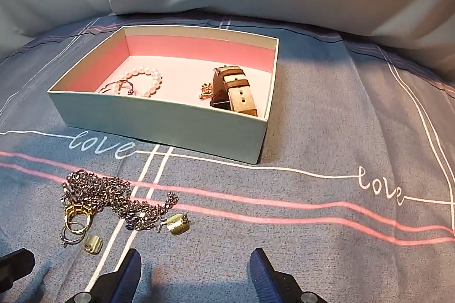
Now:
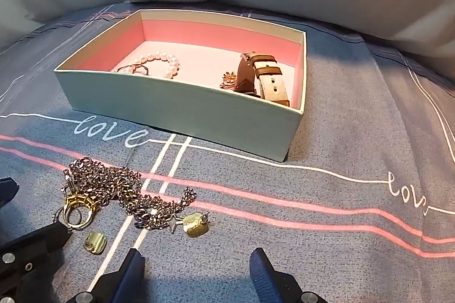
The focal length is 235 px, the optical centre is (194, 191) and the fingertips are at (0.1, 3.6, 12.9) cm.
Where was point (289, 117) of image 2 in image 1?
[256, 124]
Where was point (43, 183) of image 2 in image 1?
[44, 194]
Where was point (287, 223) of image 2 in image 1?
[259, 219]
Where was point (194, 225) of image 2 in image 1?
[177, 224]
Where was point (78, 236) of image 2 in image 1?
[78, 239]
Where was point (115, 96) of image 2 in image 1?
[104, 114]
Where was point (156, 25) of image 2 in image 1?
[140, 40]
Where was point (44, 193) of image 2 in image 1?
[45, 203]
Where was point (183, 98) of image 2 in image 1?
[163, 114]
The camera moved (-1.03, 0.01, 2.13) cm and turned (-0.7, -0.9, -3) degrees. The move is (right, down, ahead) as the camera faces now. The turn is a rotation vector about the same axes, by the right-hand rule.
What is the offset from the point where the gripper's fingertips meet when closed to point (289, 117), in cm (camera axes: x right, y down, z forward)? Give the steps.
Same point in image 1: (256, 124)
Lens distortion: too large to triangulate
Depth by eye ≈ 12.3 cm
Right of the camera ≈ 5.5 cm
Down from the camera ≈ -4.3 cm
Offset = (right, down, depth) - fingertips = (5.5, -4.3, 12.3) - (0.1, 3.6, 12.9) = (5.4, -7.9, -0.6) cm
Between the fingers? no
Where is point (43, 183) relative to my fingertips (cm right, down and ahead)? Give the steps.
Same point in image 1: (44, 194)
Lens distortion: too large to triangulate
Depth by eye ≈ 15.3 cm
Right of the camera ≈ -11.6 cm
Down from the camera ≈ -0.6 cm
Offset = (right, down, depth) - fingertips = (-11.6, -0.6, 15.3) - (0.1, 3.6, 12.9) = (-11.7, -4.2, 2.4) cm
Between the fingers? no
